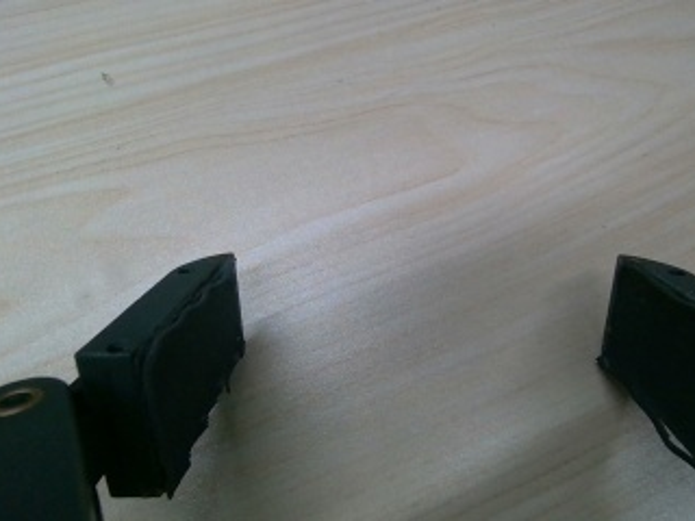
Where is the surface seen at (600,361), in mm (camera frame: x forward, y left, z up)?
(97, -55, -22)

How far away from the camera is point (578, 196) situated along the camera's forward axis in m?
0.118

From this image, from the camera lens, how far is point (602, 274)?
0.352 feet

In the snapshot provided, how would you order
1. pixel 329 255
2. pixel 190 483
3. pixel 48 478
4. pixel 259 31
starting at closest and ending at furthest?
pixel 48 478, pixel 190 483, pixel 329 255, pixel 259 31

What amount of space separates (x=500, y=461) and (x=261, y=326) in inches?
2.27

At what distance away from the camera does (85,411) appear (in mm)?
64

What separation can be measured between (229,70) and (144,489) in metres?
0.121

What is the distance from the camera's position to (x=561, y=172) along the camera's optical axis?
0.399ft

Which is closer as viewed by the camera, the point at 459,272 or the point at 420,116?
the point at 459,272

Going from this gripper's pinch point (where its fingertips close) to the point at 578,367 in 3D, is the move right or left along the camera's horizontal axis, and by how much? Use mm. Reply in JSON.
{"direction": "right", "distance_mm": 31}

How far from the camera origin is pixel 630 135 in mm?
126

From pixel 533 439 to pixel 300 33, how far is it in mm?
137

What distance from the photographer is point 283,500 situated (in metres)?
0.090

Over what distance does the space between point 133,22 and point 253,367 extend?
0.128 metres

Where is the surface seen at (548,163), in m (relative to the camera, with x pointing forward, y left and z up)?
(0.123, -0.054, 0.026)

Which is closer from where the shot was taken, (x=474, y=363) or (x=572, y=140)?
(x=474, y=363)

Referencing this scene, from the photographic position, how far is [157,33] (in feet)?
0.518

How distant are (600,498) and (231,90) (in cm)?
13.9

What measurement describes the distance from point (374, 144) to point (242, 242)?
0.147ft

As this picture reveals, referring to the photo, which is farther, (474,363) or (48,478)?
(474,363)

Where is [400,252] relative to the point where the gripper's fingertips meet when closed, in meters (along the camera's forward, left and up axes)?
(0.001, 0.006, 0.009)

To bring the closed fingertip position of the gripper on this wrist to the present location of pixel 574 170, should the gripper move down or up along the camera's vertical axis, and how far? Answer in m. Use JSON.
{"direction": "up", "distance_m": 0.032}

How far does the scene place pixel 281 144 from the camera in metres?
0.132

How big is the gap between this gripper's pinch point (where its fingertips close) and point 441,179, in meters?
0.032

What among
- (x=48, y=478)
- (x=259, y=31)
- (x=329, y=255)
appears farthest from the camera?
(x=259, y=31)

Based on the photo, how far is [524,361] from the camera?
99mm

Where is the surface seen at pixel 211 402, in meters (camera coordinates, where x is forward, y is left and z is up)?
(0.076, 0.021, -0.022)
